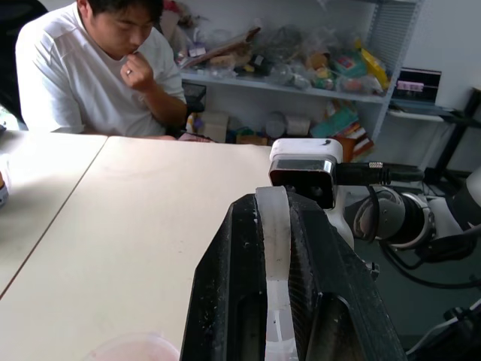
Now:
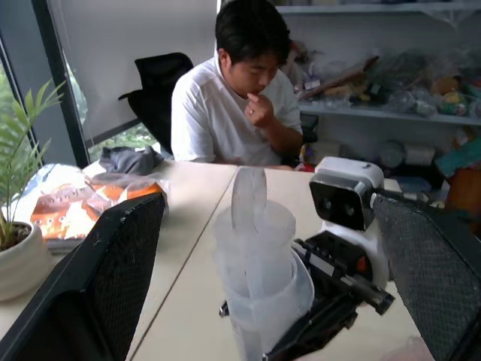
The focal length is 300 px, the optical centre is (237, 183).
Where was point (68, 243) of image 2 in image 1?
out of view
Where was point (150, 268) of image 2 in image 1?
on the gripper
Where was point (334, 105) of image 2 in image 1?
[220, 75]
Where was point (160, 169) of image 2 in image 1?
[1, 143]
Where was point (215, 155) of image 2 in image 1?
[84, 124]
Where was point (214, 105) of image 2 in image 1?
[76, 64]
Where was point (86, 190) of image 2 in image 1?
out of view
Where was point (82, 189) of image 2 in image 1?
out of view
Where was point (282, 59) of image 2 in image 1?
[155, 16]
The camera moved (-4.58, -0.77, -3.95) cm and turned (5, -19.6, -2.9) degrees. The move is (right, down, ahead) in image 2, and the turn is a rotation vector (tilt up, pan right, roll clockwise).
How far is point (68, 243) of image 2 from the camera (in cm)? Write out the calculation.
Match in image 1: out of view, so can't triangulate
Estimated depth: about 45.3 cm
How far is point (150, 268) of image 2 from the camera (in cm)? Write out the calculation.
Match in image 1: it moves with the camera, so can't triangulate
Estimated depth: about 8.7 cm
